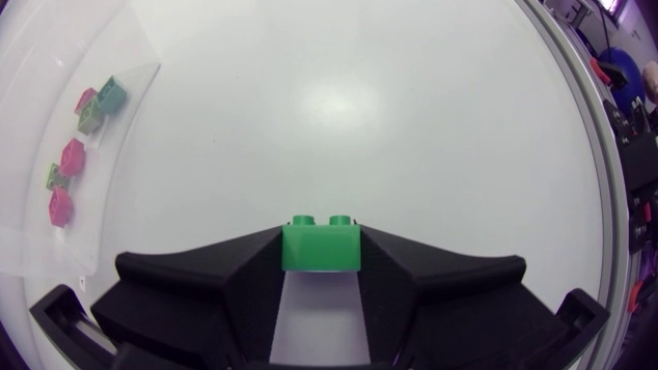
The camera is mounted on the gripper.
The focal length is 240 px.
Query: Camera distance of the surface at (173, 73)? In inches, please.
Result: 6.7
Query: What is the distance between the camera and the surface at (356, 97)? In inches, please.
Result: 5.9
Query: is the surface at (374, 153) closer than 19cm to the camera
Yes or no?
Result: Yes.
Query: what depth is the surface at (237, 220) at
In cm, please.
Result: 13.0
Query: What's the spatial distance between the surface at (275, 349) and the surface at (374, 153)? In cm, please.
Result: 12.9
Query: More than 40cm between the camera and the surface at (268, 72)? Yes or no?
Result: No.
